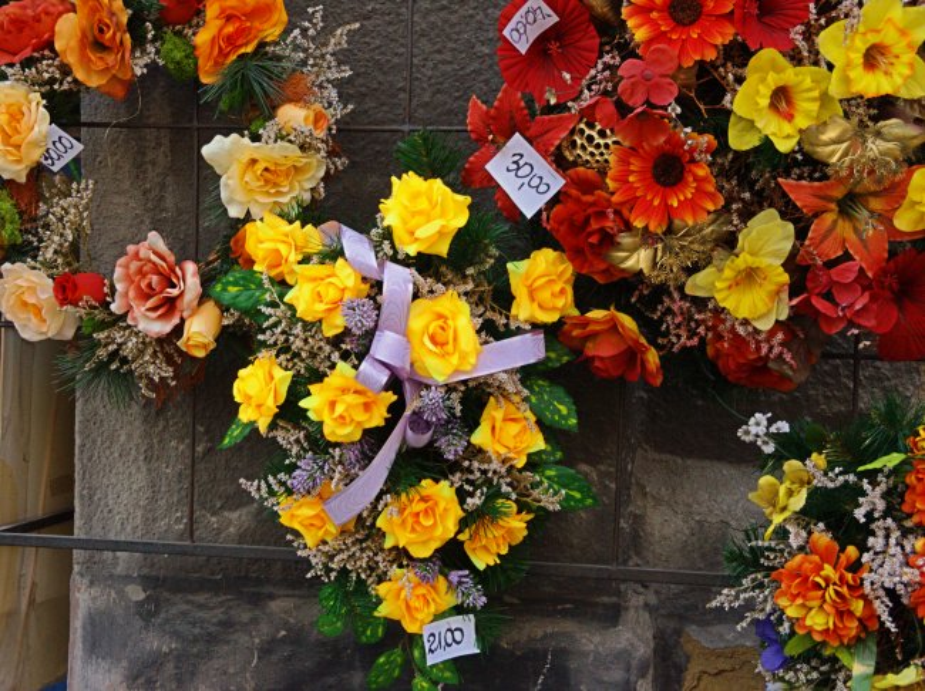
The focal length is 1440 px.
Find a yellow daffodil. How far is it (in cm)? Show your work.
Position in the image: (752, 273)
Opposite edges: (730, 313), (780, 218)
Apparent size = √((780 - 730)² + (313 - 218)²) = 107 px
Actual size ≈ 8.8 cm
Depth = focal length · actual size / apparent size = 1440 · 8.8 / 107 = 118.4 cm
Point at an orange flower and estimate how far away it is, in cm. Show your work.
Position in the image: (826, 593)
Opposite edges: (801, 555), (854, 641)
Apparent size = √((854 - 801)² + (641 - 555)²) = 101 px
Actual size ≈ 7.9 cm
Depth = focal length · actual size / apparent size = 1440 · 7.9 / 101 = 112.6 cm
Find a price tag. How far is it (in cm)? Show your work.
Position in the image: (524, 175)
Opposite edges: (503, 148), (545, 202)
Apparent size = √((545 - 503)² + (202 - 148)²) = 68 px
Actual size ≈ 5.8 cm
Depth = focal length · actual size / apparent size = 1440 · 5.8 / 68 = 122.8 cm
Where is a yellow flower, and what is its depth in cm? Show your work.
Position in the image: (262, 174)
Opposite edges: (207, 161), (320, 181)
Apparent size = √((320 - 207)² + (181 - 161)²) = 115 px
Actual size ≈ 10.2 cm
Depth = focal length · actual size / apparent size = 1440 · 10.2 / 115 = 127.7 cm
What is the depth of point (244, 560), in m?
1.404
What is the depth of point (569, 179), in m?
1.203
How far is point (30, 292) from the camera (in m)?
1.324
